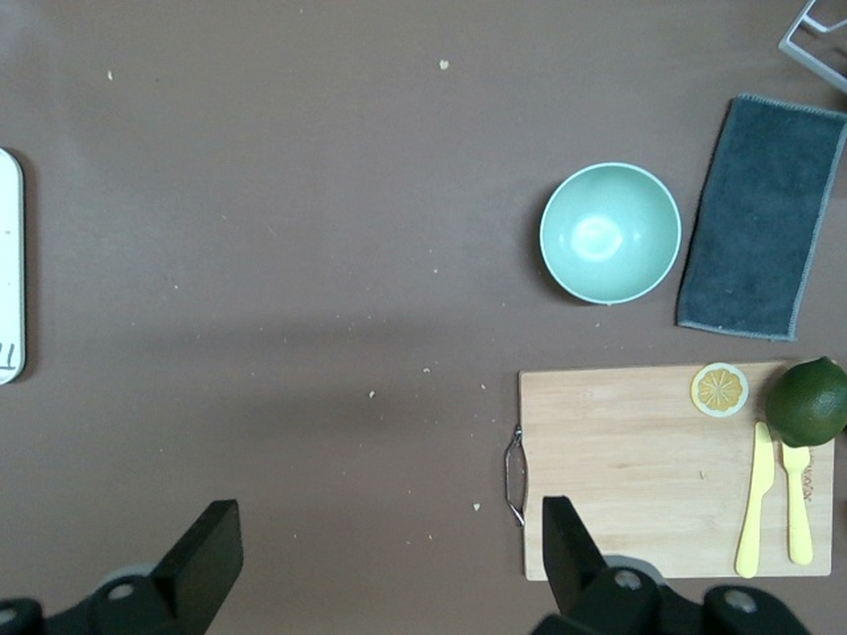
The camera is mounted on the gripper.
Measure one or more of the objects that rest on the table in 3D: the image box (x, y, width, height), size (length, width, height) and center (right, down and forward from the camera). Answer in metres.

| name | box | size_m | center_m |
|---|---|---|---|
| turquoise bowl | [540, 163, 142, 141] | [0.132, 0.127, 0.048] | [0.182, -0.082, 0.513] |

